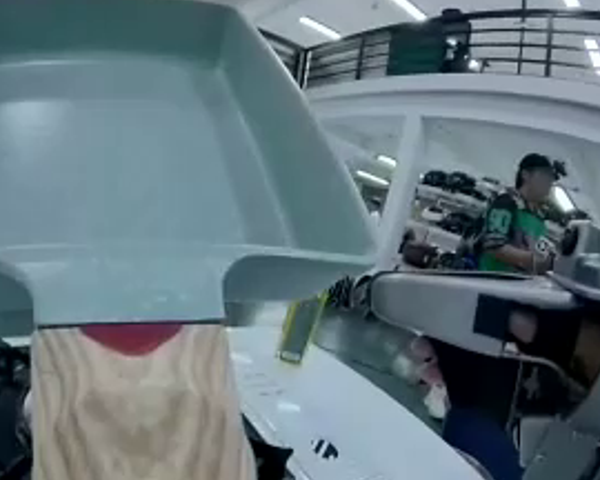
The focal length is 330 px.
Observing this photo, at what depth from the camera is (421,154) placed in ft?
13.789

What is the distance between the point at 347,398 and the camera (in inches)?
18.79

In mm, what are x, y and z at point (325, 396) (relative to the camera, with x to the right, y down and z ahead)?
(47, 215, 461)

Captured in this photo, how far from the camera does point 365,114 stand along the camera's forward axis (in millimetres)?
4656

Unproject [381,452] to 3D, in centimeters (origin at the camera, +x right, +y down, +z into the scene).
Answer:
(11.7, 24.3, 37.5)

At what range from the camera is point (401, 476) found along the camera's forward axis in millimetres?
342

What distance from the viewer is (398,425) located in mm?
451

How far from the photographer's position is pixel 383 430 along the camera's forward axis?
0.426m

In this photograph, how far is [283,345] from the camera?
1.727 ft

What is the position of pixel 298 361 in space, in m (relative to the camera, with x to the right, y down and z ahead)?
(0.006, 0.189, 0.532)

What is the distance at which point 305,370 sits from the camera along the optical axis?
52.3cm

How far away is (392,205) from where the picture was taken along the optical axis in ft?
13.592
